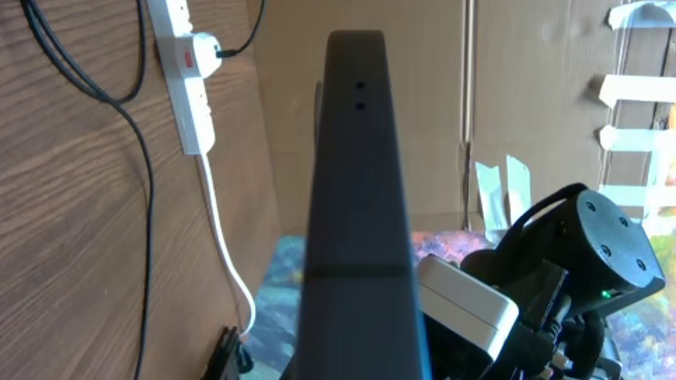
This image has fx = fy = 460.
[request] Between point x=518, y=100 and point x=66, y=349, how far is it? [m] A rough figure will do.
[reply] About 0.86 meters, straight-line.
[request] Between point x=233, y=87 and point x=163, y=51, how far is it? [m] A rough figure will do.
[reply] About 0.26 meters, straight-line.
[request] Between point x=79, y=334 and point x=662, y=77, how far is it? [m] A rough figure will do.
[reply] About 1.06 meters, straight-line.
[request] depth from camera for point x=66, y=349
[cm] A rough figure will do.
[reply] Its depth is about 38 centimeters.
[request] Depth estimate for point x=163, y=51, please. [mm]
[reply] Around 544 millimeters.
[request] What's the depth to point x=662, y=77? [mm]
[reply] 880 millimeters or so.
